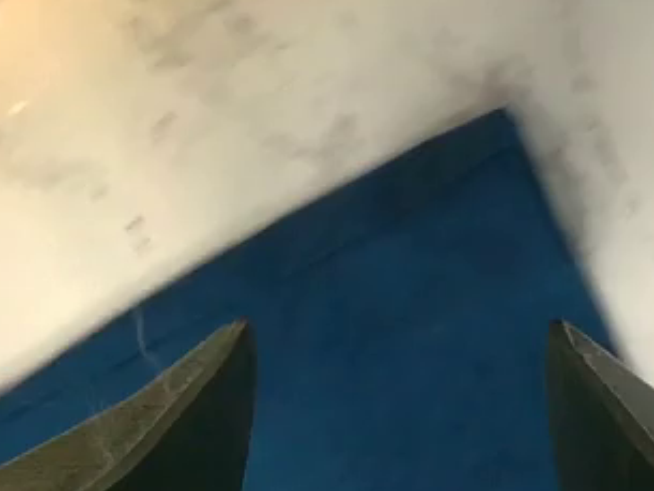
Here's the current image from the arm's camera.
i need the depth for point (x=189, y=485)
10.9cm from the camera.
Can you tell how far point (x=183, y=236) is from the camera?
Estimated at 21.8cm.
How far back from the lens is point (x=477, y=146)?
It's about 18.3cm away.
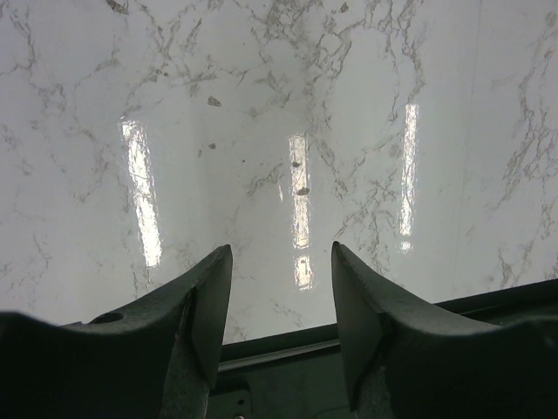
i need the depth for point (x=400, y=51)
28.8cm from the camera.
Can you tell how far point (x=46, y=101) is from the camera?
Estimated at 23.4cm.
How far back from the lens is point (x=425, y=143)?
It's about 31.7cm away.
